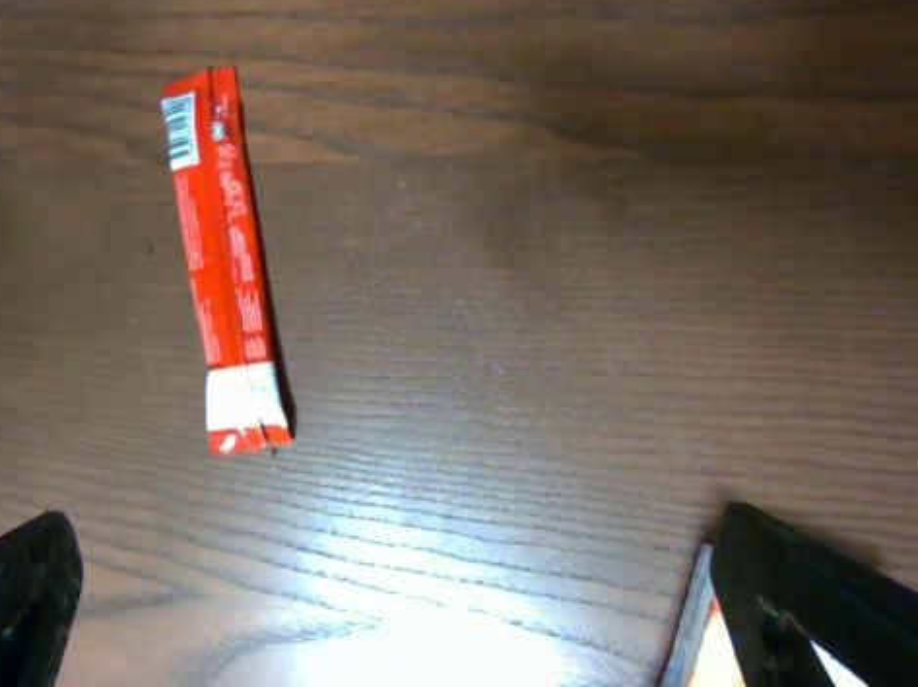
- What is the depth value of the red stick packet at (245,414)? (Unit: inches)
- 10.0 inches.
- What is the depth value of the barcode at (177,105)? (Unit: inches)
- 10.2 inches.
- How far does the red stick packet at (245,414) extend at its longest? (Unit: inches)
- 6.2 inches.
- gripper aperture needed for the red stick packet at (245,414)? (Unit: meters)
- 0.030 meters.
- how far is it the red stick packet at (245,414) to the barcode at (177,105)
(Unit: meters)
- 0.131 meters.
